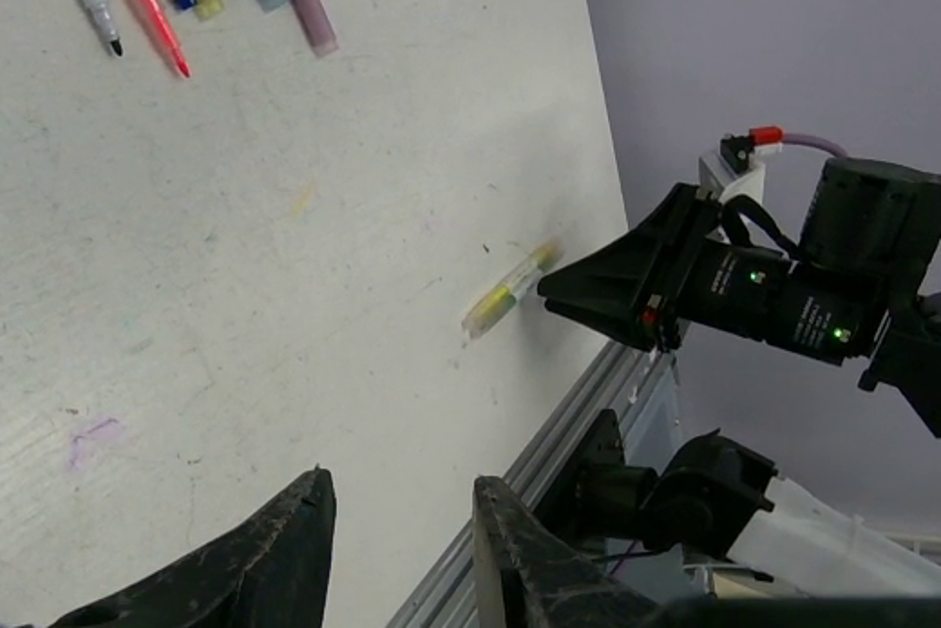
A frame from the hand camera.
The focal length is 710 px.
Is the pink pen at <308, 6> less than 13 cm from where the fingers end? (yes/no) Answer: no
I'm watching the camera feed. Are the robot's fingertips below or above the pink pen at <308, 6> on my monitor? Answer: below
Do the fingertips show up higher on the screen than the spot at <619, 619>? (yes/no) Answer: yes
